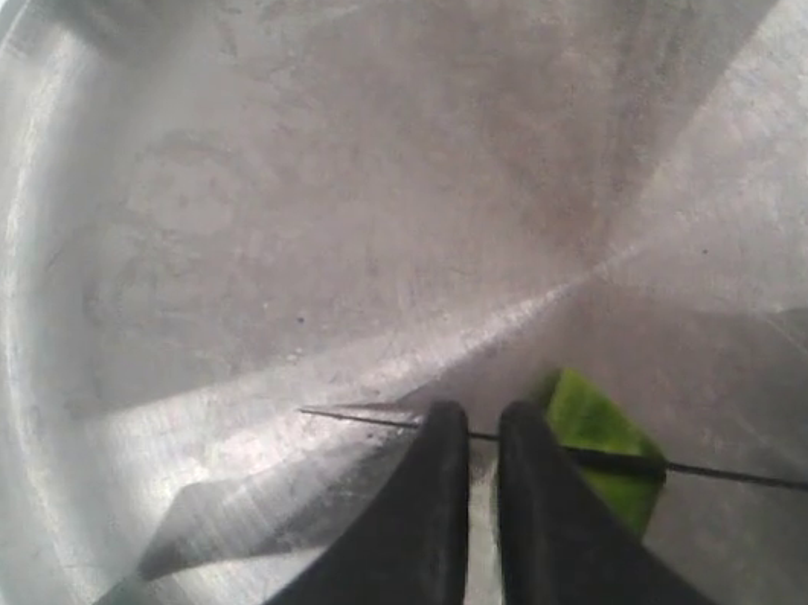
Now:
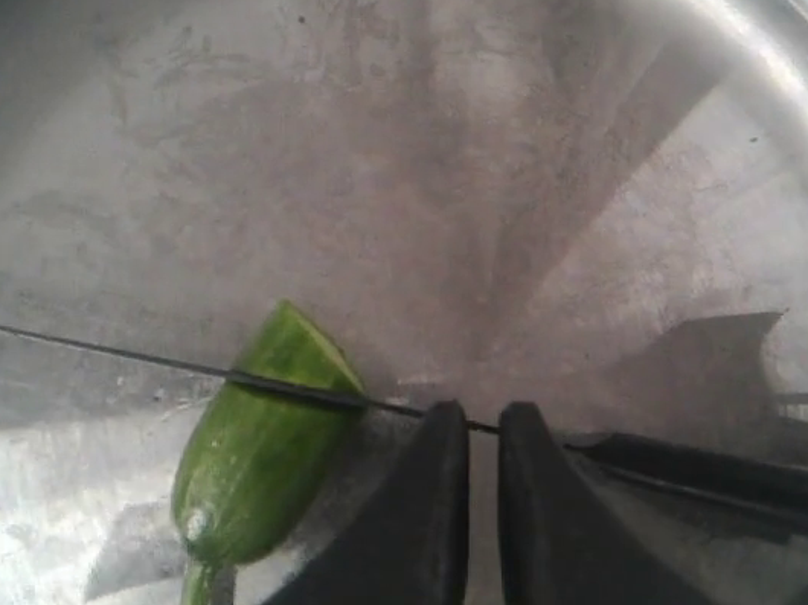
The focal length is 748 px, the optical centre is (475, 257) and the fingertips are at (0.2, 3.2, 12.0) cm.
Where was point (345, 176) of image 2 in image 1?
[448, 92]
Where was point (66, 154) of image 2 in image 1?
[185, 94]
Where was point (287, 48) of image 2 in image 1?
out of view
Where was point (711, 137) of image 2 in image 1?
out of view
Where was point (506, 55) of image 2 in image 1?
out of view
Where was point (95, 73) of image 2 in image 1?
[203, 13]
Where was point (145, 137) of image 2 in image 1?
[257, 71]
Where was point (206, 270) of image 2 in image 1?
[329, 195]
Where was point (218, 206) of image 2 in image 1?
[333, 132]
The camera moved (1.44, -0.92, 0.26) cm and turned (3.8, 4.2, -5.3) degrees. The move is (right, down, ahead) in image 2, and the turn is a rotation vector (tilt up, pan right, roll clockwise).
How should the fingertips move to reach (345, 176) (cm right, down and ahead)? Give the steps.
Match in image 1: (448, 92)
Lens distortion: small
Without the rotation = (448, 92) rotated by (-3.8, -4.2, 5.3) degrees = (407, 138)
Disparity in x = 407 − 345 = 62 px
Pixels from centre = 407 − 475 = -68 px
Depth = (focal length × move right − pixels from centre × move ahead) ÷ disparity = (748 × 1.44 − (-68) × 0.26) ÷ 62 = (1077.12 − (-17.68)) ÷ 62 = 1094.8 ÷ 62 = 17.7 cm
Right of the camera = (x − centre x) × depth ÷ focal length = (345 − 475) × 17.7 ÷ 748 = -3.1 cm
Down from the camera = (y − centre y) × depth ÷ focal length = (176 − 257) × 17.7 ÷ 748 = -1.9 cm
Offset = (right, down, depth) − fingertips = (-3.1, -1.9, 17.7) − (0.2, 3.2, 12.0) = (-3.3, -5.1, 5.7) cm
Between the fingers? no
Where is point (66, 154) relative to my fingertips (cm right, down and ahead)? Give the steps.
Match in image 1: (185, 94)
Lens distortion: small
Without the rotation = (185, 94) rotated by (-3.8, -4.2, 5.3) degrees = (139, 112)
Disparity in x = 139 − 66 = 73 px
Pixels from centre = 139 − 475 = -336 px
Depth = (focal length × move right − pixels from centre × move ahead) ÷ disparity = (748 × 1.44 − (-336) × 0.26) ÷ 73 = (1077.12 − (-87.36)) ÷ 73 = 1164.48 ÷ 73 = 16.0 cm
Right of the camera = (x − centre x) × depth ÷ focal length = (66 − 475) × 16.0 ÷ 748 = -8.7 cm
Down from the camera = (y − centre y) × depth ÷ focal length = (154 − 257) × 16.0 ÷ 748 = -2.2 cm
Offset = (right, down, depth) − fingertips = (-8.7, -2.2, 16.0) − (0.2, 3.2, 12.0) = (-8.9, -5.4, 4.0) cm
Between the fingers? no
